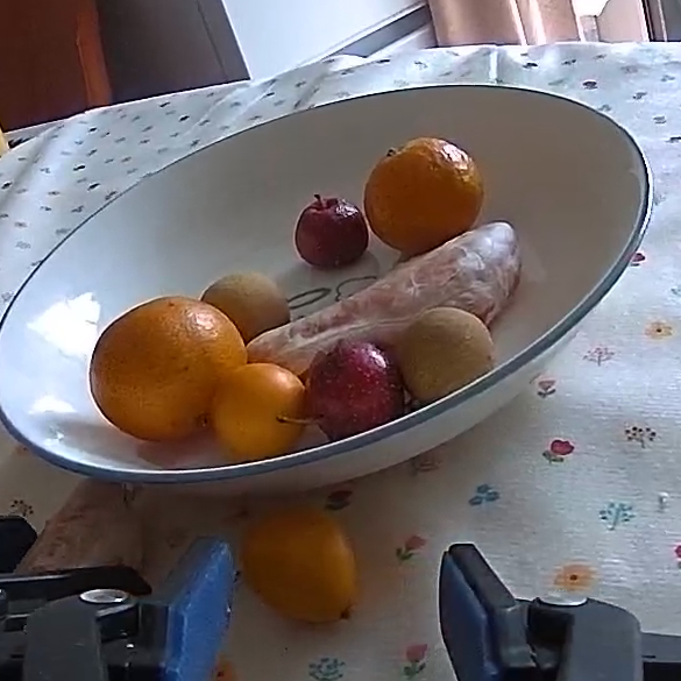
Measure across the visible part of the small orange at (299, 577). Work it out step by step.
Physical size: about 2.7 cm
Opposite edges: (288, 504), (307, 624)
Size in pixels = sqrt((307 - 288)^2 + (624 - 504)^2) = 121 px
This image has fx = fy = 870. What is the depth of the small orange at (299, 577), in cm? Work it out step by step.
Depth = focal length * physical size / size in pixels = 870 * 2.7 / 121 = 19.4 cm
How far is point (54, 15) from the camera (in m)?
1.066
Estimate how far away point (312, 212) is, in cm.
29.6
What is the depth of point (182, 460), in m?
0.230
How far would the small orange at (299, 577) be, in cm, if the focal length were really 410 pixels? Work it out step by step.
Depth = focal length * physical size / size in pixels = 410 * 2.7 / 121 = 9.1 cm
